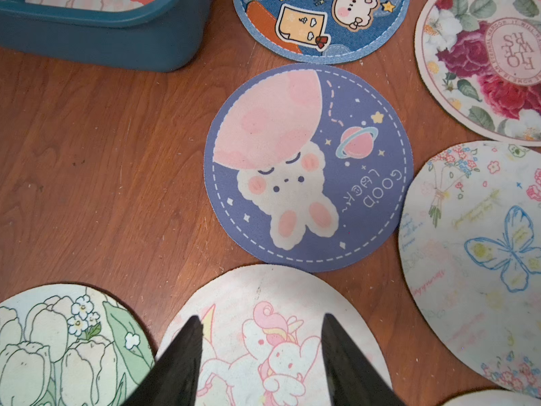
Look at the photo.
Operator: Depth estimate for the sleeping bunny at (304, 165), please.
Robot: The camera is 0.197 metres from the sleeping bunny at (304, 165).
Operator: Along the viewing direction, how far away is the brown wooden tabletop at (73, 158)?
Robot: 0.200 metres, roughly.
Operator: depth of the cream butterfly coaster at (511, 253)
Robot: Around 0.184 metres.
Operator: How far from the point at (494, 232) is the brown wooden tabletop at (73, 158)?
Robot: roughly 0.362 metres
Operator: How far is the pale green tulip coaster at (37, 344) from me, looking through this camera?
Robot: I'd say 0.172 metres.
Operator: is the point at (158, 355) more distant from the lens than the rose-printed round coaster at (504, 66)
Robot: no
